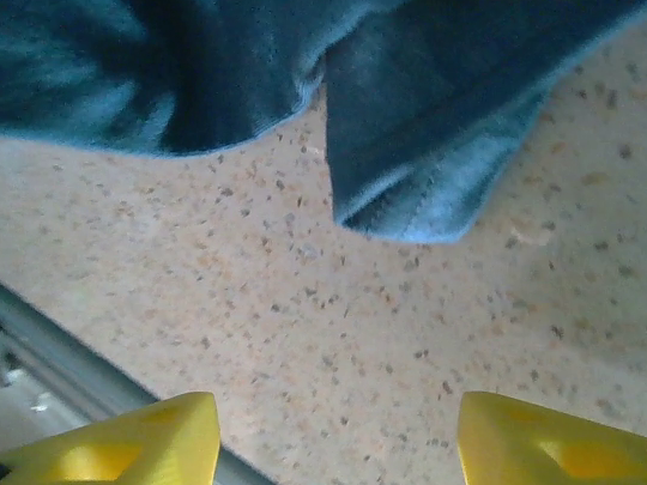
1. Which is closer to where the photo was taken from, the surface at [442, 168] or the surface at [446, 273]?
The surface at [442, 168] is nearer.
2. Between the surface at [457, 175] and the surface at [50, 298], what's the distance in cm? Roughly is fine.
It comes to 24 cm.
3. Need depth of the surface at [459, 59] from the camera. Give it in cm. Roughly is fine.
Looks like 7 cm.
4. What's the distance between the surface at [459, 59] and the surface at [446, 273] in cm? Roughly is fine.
The distance is about 5 cm.
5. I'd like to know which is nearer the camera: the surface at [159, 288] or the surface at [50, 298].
Pretty sure it's the surface at [159, 288].
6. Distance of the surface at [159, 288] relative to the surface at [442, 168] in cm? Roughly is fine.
Best guess: 13 cm.
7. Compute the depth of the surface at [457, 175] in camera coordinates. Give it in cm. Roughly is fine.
8 cm.
